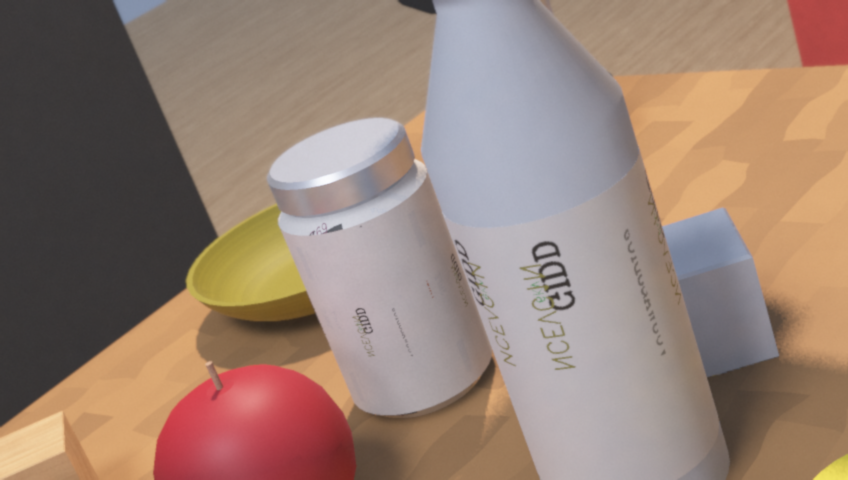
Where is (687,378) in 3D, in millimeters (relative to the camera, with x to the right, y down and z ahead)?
(81, 43, 418)

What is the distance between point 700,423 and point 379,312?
0.449 feet

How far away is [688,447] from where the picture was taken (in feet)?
1.384

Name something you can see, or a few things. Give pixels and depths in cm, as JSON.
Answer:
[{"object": "jar", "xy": [380, 268], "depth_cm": 50.3}]

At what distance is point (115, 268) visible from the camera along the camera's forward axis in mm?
1111

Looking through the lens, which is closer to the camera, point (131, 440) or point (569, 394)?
point (569, 394)

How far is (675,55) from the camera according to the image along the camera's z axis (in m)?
3.239

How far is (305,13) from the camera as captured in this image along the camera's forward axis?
15.986 feet

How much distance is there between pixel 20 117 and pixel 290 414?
66.1 cm

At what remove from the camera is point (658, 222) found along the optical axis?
40.8 centimetres

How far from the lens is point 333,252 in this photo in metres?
0.501

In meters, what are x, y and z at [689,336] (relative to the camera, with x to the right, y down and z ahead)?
(0.082, 0.030, 0.421)

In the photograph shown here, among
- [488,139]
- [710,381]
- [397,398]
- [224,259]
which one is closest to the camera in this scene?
[488,139]

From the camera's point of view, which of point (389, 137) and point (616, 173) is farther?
point (389, 137)

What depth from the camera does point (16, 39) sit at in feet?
3.404

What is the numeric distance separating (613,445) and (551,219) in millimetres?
78

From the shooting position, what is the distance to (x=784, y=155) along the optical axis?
63.3 cm

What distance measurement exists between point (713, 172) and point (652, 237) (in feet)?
0.827
